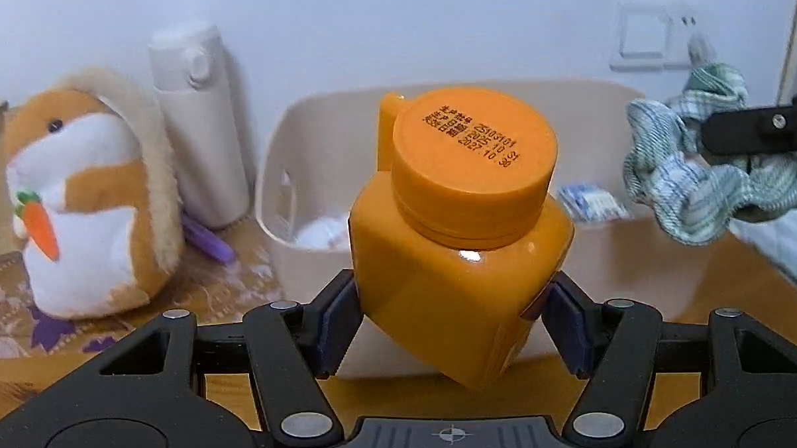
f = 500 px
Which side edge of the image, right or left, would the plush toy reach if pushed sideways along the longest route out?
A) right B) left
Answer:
A)
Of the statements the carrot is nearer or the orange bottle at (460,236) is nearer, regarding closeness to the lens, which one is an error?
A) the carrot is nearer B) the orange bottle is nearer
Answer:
A)
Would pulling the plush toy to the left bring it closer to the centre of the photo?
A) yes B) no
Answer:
B)
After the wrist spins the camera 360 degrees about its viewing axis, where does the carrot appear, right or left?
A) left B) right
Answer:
A)
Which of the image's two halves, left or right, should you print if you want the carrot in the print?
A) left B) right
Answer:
A)
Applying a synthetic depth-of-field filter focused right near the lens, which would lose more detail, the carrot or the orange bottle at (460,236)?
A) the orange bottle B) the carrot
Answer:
B)
